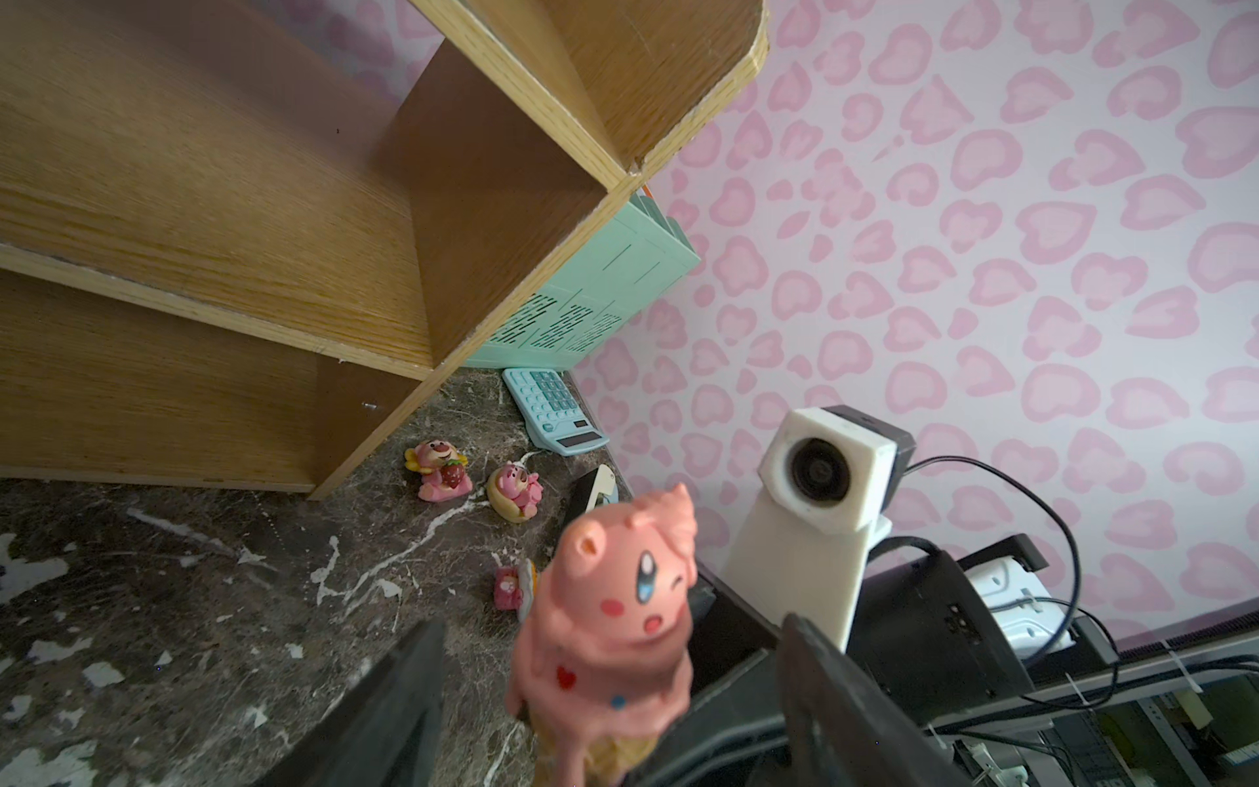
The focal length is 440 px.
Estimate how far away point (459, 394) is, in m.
0.523
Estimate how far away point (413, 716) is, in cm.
7.8
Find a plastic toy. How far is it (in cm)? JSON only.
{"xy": [600, 662], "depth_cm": 8.5}
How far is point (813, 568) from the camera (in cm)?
15.5
